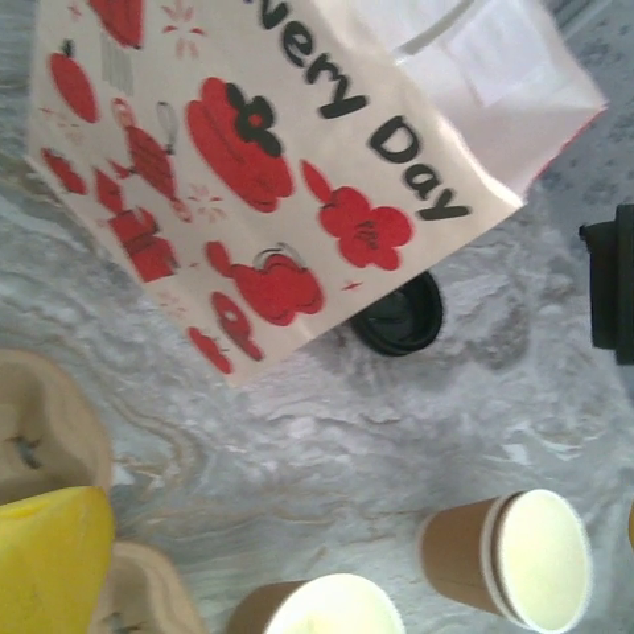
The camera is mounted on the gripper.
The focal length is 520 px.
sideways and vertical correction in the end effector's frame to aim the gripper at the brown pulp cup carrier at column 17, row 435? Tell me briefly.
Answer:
The gripper should go 189 millimeters left and 106 millimeters down.
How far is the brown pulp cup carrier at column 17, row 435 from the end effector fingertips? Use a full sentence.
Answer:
The straight-line distance between the gripper tips and the brown pulp cup carrier at column 17, row 435 is 265 millimeters.
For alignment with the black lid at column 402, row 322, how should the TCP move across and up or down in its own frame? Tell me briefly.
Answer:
Move 31 millimeters right and 127 millimeters down.
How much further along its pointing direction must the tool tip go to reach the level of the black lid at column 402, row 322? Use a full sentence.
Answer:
Only counting the approach direction, the black lid at column 402, row 322 is forward of the fingertip plane by 338 millimeters.
